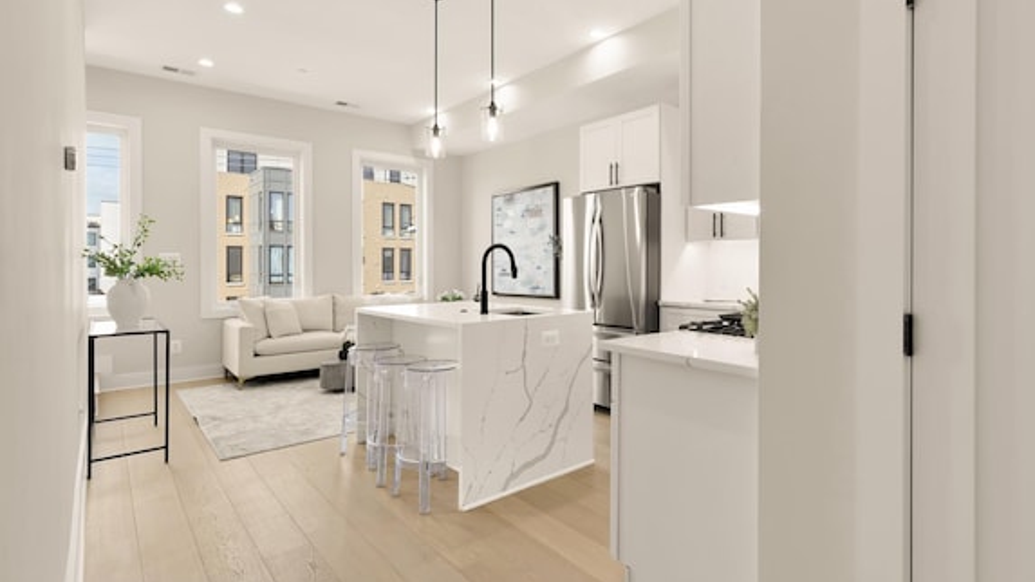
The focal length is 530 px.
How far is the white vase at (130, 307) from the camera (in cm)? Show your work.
Edge pixels: (128, 277), (128, 331)
Real size ≈ 32.7 cm
Size in pixels = 331 - 277 = 54 px
Depth = focal length · real size / size in pixels = 530 · 32.7 / 54 = 320.9 cm
